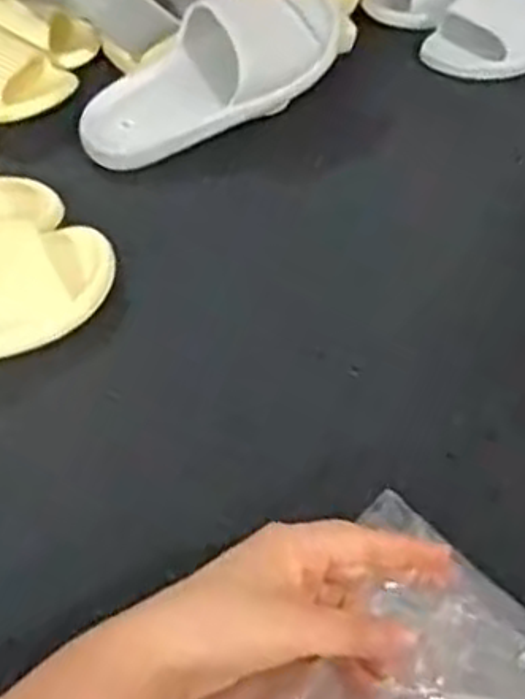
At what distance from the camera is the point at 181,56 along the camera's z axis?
884 millimetres

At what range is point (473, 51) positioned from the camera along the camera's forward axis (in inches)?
38.77

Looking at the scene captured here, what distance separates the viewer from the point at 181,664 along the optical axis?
1.430ft

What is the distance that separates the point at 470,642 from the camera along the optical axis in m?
0.478

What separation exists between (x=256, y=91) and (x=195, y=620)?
536 millimetres

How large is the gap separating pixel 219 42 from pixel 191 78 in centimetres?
4.4

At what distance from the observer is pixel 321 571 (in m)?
0.477

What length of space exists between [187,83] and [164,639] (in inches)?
22.14

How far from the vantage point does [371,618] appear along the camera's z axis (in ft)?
1.585

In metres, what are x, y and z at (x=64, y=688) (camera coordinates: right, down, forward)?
(-0.082, 0.138, 0.424)

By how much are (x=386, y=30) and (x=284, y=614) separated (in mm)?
781

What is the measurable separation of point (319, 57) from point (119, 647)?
0.606 metres

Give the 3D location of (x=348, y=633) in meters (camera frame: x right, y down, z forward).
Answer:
(0.036, 0.122, 0.454)

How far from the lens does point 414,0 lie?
1.078 meters

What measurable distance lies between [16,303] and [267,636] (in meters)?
0.317

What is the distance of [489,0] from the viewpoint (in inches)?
38.40

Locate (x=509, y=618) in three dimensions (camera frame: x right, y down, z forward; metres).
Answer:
(0.114, 0.125, 0.491)

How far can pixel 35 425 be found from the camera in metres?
0.682
